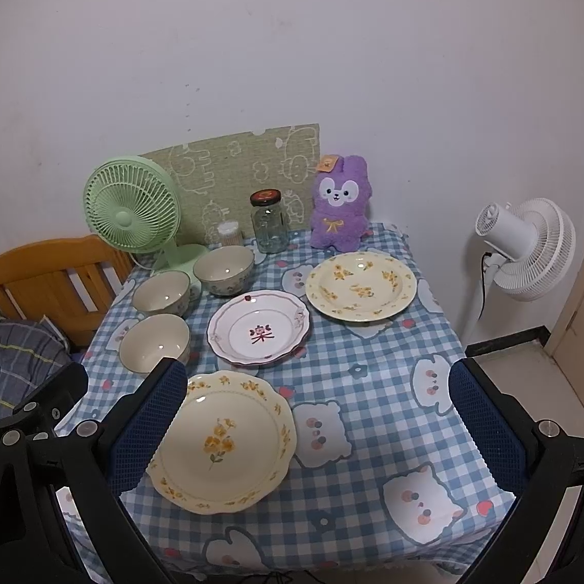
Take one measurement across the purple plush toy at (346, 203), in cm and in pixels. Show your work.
Real size ≈ 11.7 cm
Opposite edges: (314, 200), (365, 205)
Apparent size = √((365 - 314)² + (205 - 200)²) = 51 px
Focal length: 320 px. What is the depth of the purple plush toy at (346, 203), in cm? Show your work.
Depth = focal length · real size / apparent size = 320 · 11.7 / 51 = 73.4 cm
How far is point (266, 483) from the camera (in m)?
0.298
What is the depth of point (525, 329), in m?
1.221
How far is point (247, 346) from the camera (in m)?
0.506
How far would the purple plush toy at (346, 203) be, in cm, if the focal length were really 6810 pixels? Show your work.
Depth = focal length · real size / apparent size = 6810 · 11.7 / 51 = 1562.3 cm
